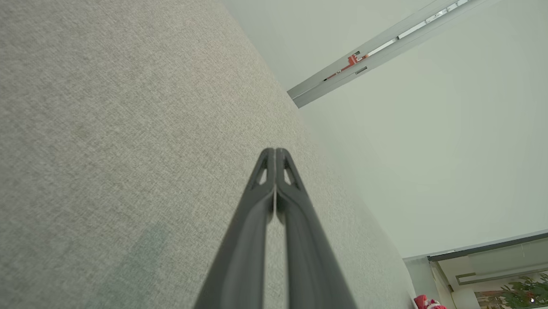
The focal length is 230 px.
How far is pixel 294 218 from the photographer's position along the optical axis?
71mm

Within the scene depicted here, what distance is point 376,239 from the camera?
1.647 ft

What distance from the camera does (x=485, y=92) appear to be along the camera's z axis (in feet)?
2.088

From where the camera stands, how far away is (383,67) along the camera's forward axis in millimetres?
652

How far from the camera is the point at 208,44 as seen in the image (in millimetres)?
262

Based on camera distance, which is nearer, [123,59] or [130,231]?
[130,231]

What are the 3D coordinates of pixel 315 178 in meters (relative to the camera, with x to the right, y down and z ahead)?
(0.062, 0.036, 0.348)

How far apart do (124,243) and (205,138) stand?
0.101 metres

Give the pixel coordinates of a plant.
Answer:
(530, 293)

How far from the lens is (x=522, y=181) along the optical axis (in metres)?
0.783

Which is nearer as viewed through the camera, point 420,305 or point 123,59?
point 123,59

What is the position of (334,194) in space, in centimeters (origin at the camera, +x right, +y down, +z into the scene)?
(10.1, 6.7, 38.9)

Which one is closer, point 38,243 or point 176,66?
point 38,243

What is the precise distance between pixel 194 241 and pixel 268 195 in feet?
0.362

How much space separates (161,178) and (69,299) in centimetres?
7.7

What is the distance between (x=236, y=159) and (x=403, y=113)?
2.249 ft

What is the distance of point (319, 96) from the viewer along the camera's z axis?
29.29 inches

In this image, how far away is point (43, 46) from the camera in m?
0.125
